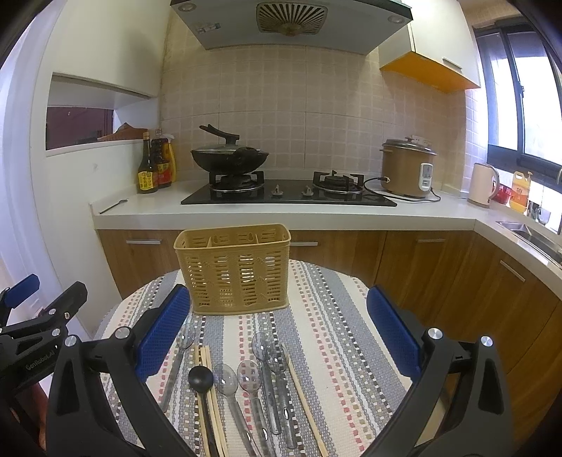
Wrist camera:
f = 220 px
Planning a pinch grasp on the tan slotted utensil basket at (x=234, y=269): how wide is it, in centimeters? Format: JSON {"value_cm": 17.6}
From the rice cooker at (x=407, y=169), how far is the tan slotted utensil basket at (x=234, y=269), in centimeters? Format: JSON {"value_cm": 84.1}
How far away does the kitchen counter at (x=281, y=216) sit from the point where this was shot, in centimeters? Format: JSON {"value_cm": 57.4}
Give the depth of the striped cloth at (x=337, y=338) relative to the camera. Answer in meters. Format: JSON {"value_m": 0.318}
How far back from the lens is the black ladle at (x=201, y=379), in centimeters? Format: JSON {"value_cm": 22.3}
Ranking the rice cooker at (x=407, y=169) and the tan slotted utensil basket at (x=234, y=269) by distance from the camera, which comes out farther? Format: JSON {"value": "rice cooker"}
